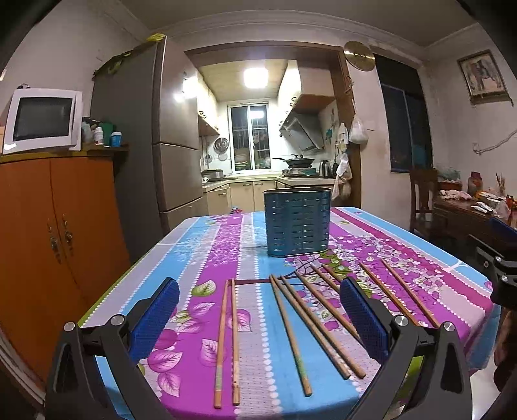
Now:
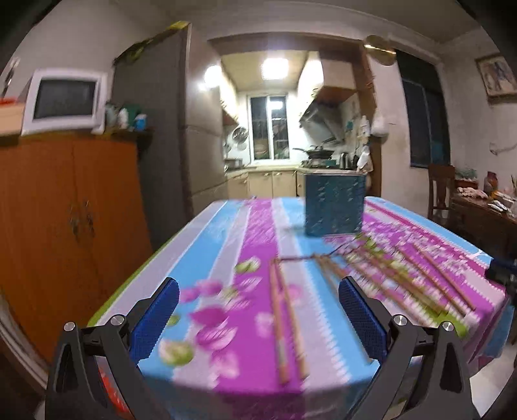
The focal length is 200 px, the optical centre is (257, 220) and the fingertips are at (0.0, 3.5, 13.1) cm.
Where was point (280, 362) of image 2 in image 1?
[217, 387]
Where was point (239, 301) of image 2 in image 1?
[189, 326]
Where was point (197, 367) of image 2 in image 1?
[151, 383]
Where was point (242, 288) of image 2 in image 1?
[194, 313]
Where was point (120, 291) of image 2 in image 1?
[98, 302]
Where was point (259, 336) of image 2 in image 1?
[202, 361]
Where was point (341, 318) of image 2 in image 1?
[287, 346]
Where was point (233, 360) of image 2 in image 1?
[175, 382]
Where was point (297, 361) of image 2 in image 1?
[233, 387]
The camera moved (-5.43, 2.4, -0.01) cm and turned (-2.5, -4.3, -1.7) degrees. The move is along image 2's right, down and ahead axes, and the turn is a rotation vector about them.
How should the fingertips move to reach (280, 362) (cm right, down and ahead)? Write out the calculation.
Same point in image 1: (217, 387)
Lens distortion: too large to triangulate
Depth ≈ 15.1 cm
Right of the camera ≈ 2.2 cm
Down from the camera ≈ 13.2 cm
Offset = (right, down, depth) − fingertips = (2.2, 13.2, 15.1) − (0.0, 3.5, 13.1) = (2.2, 9.7, 2.0) cm
If I closed now, would that point be between the fingertips? no
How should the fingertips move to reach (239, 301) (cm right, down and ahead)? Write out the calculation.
Same point in image 1: (189, 326)
Lens distortion: too large to triangulate
Depth ≈ 24.5 cm
Right of the camera ≈ -2.4 cm
Down from the camera ≈ 10.5 cm
Offset = (right, down, depth) − fingertips = (-2.4, 10.5, 24.5) − (0.0, 3.5, 13.1) = (-2.4, 7.0, 11.4) cm
If I closed now, would that point be between the fingertips? no
